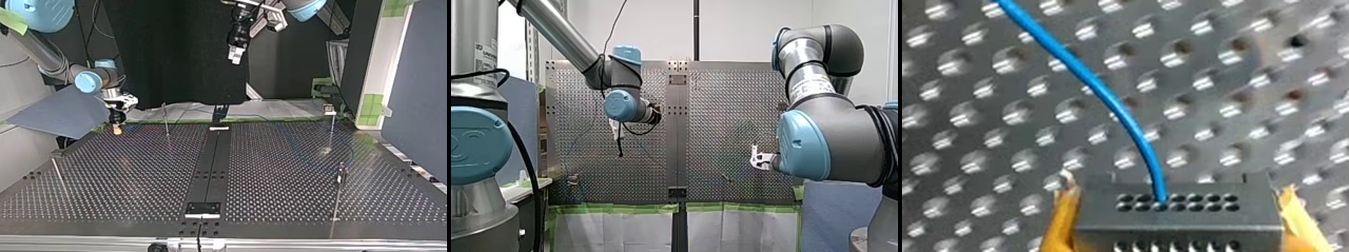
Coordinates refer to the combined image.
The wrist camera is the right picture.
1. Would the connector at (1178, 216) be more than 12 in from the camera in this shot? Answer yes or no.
No
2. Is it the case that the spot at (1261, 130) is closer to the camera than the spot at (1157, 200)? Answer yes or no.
No
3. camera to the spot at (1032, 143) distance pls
8.8 in
